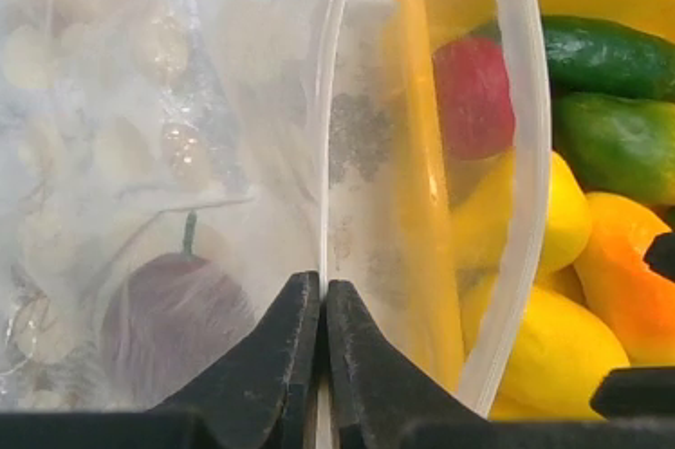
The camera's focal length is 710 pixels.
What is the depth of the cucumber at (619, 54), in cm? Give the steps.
Physical size ≈ 4.1 cm
Edges: (615, 94), (623, 26)
Size in pixels = √((623 - 615)² + (94 - 26)²) = 68 px
Distance from the camera = focal length · physical size / size in pixels = 710 · 4.1 / 68 = 42.8 cm
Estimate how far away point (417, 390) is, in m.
0.087
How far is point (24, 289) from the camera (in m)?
0.329
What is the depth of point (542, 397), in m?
0.375
